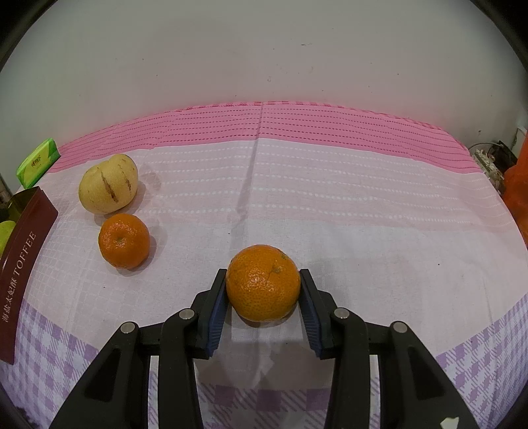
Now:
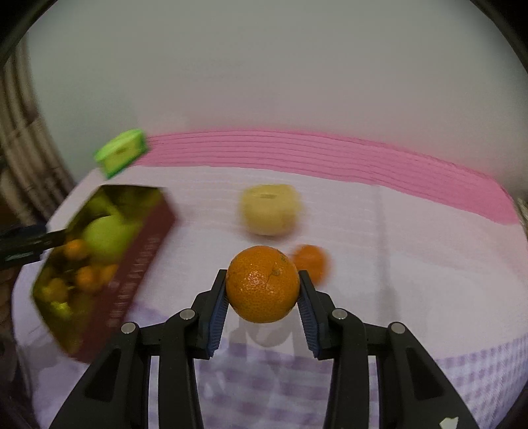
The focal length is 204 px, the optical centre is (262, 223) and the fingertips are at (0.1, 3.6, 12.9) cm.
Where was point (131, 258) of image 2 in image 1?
[15, 255]
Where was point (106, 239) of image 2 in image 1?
[2, 240]
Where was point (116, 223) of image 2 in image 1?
[10, 225]
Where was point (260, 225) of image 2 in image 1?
[91, 205]
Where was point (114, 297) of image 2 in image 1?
[6, 293]
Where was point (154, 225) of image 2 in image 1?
[33, 222]
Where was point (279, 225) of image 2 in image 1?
[106, 200]
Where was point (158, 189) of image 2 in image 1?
[37, 188]
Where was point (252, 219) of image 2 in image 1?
[83, 200]
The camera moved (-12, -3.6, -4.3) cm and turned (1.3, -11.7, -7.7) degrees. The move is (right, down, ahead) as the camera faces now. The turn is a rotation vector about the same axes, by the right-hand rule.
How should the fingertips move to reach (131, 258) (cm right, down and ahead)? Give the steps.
Match in image 1: (15, 255)
Lens distortion: too large to triangulate
Depth by eye ≈ 18.5 cm
Right of the camera ≈ -14.2 cm
Down from the camera ≈ 3.8 cm
Offset = (right, down, depth) − fingertips = (-14.2, 3.8, 18.5) − (0.1, 3.6, 12.9) = (-14.3, 0.2, 5.6) cm
Between the fingers? no
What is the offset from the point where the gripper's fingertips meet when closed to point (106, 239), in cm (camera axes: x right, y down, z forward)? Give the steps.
Match in image 1: (2, 240)
Lens distortion: too large to triangulate
Depth by eye ≈ 18.4 cm
Right of the camera ≈ -18.0 cm
Down from the camera ≈ 1.9 cm
Offset = (right, down, depth) − fingertips = (-18.0, 1.9, 18.4) − (0.1, 3.6, 12.9) = (-18.1, -1.7, 5.5) cm
Between the fingers? no
